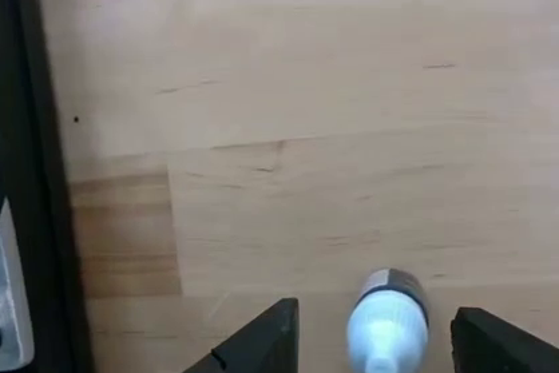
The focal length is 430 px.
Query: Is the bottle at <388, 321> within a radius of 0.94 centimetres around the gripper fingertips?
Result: nope
